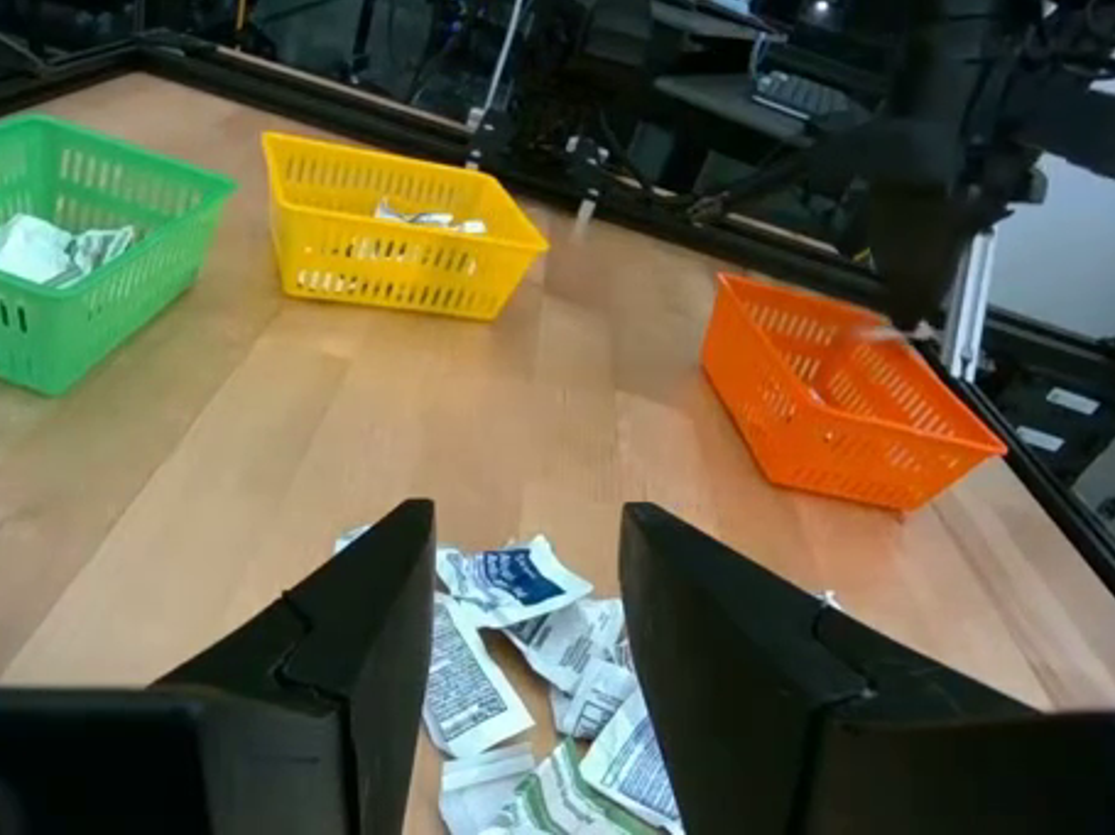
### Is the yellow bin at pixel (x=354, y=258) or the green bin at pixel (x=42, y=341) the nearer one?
green bin

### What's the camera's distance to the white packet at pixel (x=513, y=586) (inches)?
11.0

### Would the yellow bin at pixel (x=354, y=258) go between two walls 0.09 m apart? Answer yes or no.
no

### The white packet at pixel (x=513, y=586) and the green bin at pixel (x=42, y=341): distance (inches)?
7.7

